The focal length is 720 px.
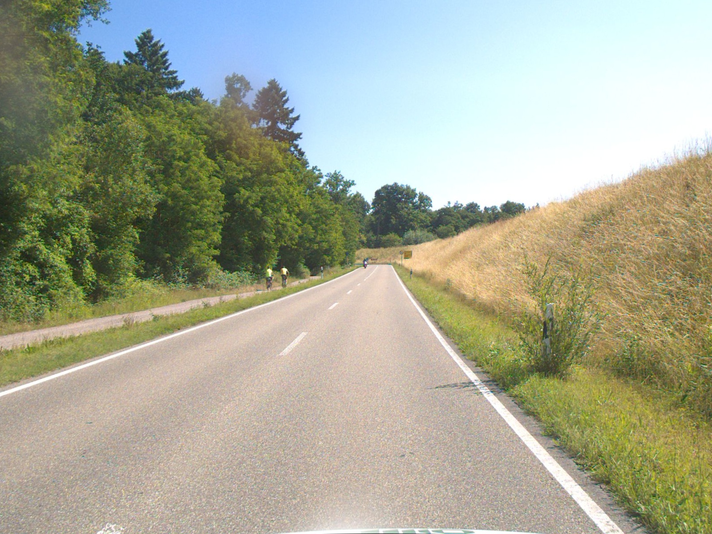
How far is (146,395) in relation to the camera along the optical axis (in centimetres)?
845

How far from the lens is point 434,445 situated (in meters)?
6.14

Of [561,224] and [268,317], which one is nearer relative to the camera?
[268,317]

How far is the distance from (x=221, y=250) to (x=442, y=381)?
4356cm

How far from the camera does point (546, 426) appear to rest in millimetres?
6799

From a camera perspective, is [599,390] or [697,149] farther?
[697,149]

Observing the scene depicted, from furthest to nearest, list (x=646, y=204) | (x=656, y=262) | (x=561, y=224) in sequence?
1. (x=561, y=224)
2. (x=646, y=204)
3. (x=656, y=262)

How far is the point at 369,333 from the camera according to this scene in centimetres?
1594

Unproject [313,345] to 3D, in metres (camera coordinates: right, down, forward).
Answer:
(-0.79, 1.41, 13.54)

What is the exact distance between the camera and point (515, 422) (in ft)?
23.1

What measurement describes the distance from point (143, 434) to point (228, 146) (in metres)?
47.6

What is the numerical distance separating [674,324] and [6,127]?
16.9 metres

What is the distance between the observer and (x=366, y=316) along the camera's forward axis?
21.0 metres

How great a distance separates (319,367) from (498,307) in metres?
9.60

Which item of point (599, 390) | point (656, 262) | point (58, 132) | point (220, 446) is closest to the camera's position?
point (220, 446)

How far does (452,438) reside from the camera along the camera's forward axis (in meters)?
6.41

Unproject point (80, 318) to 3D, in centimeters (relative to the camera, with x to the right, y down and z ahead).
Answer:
(-931, 165, 2462)

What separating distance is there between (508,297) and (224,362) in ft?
32.2

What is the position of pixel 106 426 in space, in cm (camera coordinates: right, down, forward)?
(-228, 139, 667)

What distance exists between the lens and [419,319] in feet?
64.7

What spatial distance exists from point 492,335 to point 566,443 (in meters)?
7.32

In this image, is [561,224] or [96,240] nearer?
[561,224]

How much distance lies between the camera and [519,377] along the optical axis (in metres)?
8.98
